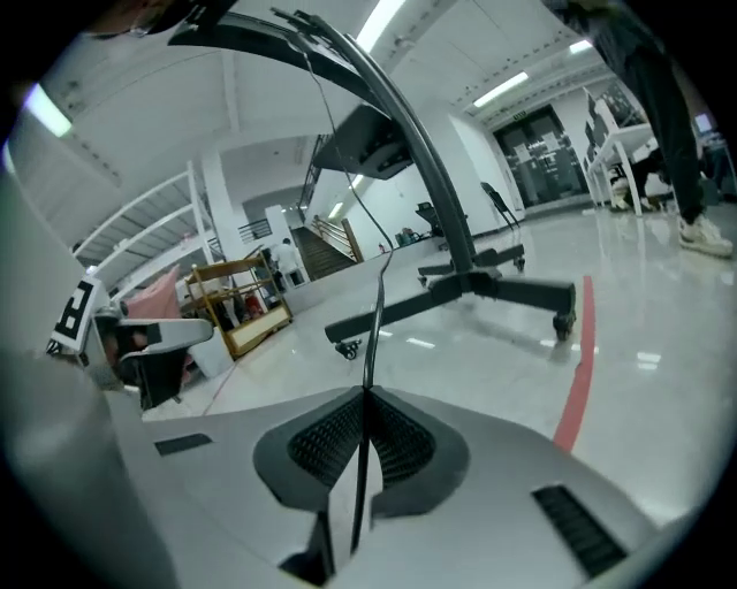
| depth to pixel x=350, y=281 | 2.384 metres |
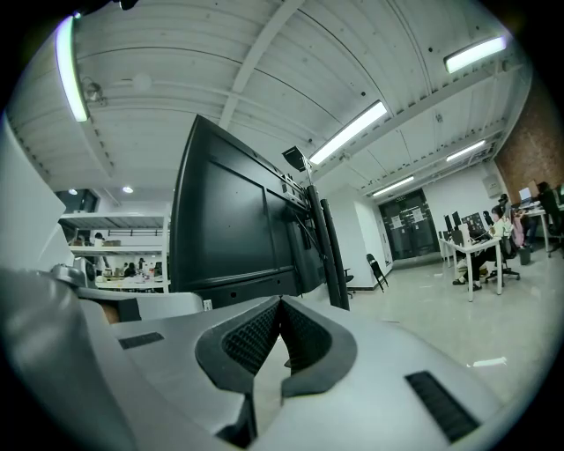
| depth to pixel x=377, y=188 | 3.325 metres |
